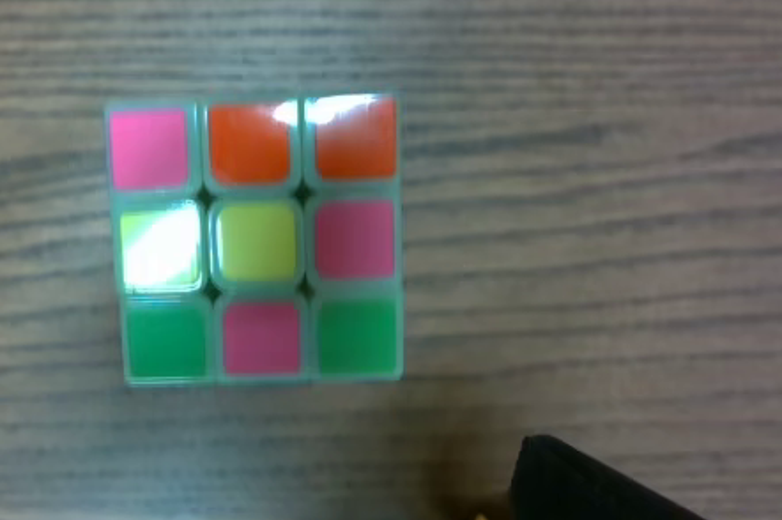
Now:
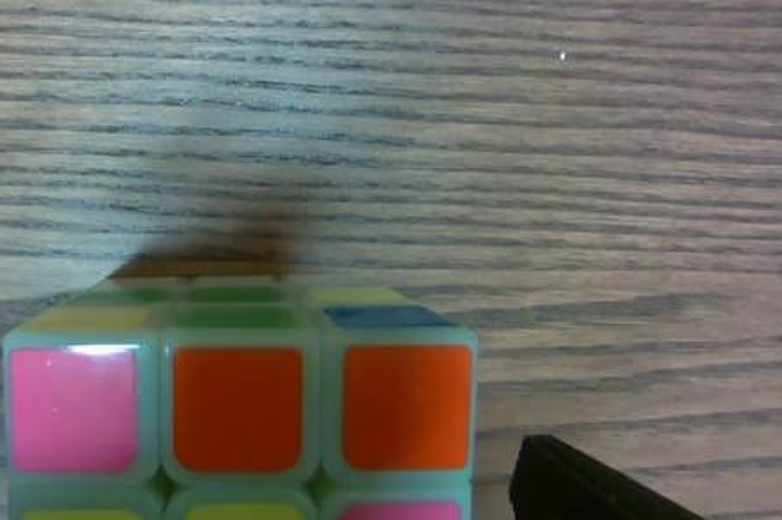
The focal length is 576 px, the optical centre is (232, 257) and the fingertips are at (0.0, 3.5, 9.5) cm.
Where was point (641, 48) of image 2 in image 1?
out of view
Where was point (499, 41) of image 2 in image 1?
out of view
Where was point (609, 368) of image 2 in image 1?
[545, 186]
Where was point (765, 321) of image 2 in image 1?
[671, 143]
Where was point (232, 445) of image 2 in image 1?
[247, 167]
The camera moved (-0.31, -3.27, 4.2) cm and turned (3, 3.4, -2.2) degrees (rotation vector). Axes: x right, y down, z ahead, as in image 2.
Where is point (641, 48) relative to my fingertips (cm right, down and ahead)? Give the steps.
Same point in image 1: out of view, so can't triangulate
Depth ≈ 11.8 cm
Right of the camera = (x − centre x) × depth ÷ focal length = (641 − 232) × 11.8 ÷ 576 = 8.4 cm
Down from the camera = (y − centre y) × depth ÷ focal length = (48 − 257) × 11.8 ÷ 576 = -4.3 cm
Offset = (right, down, depth) − fingertips = (8.4, -4.3, 11.8) − (0.0, 3.5, 9.5) = (8.4, -7.8, 2.3) cm
Between the fingers? no
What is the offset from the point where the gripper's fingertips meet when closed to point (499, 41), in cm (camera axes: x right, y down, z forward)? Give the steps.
Same point in image 1: out of view, so can't triangulate
Depth ≈ 11.8 cm
Right of the camera = (x − centre x) × depth ÷ focal length = (499 − 232) × 11.8 ÷ 576 = 5.5 cm
Down from the camera = (y − centre y) × depth ÷ focal length = (41 − 257) × 11.8 ÷ 576 = -4.4 cm
Offset = (right, down, depth) − fingertips = (5.5, -4.4, 11.8) − (0.0, 3.5, 9.5) = (5.5, -7.9, 2.3) cm
Between the fingers? no
